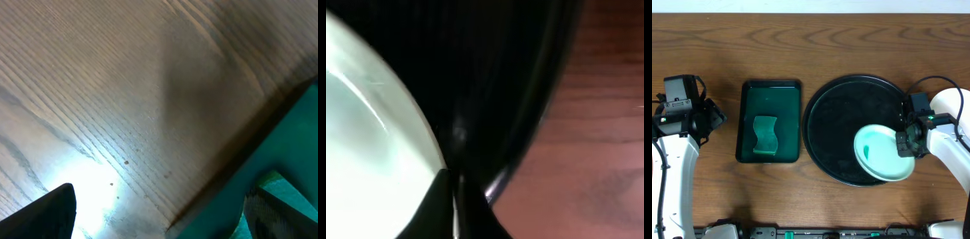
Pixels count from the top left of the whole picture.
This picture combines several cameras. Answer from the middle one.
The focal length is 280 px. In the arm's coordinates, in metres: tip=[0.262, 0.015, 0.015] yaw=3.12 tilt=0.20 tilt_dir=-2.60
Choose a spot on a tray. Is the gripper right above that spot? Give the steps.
Tray: pixel (504, 38)
Spot straight below the gripper: (442, 163)
Offset right in the image ≈ 0.025 m
Offset up in the image ≈ 0.049 m
Image right, in the arm's axes = (cos(yaw), sin(yaw)) = (cos(3.12), sin(3.12)) = (-1.000, 0.022)
Image up, in the arm's axes = (-sin(yaw), cos(yaw)) = (-0.022, -1.000)
Move = offset right * image right + offset up * image up = 0.025 * (-1.000, 0.022) + 0.049 * (-0.022, -1.000) = (-0.026, -0.048) m
Goal = tip + move = (0.262, 0.015) + (-0.026, -0.048) = (0.236, -0.033) m
Distance to move = sqrt((-0.026)^2 + (-0.048)^2) = 0.055 m
Lined up (within 0.02 m)? 0.055 >= 0.02, so no
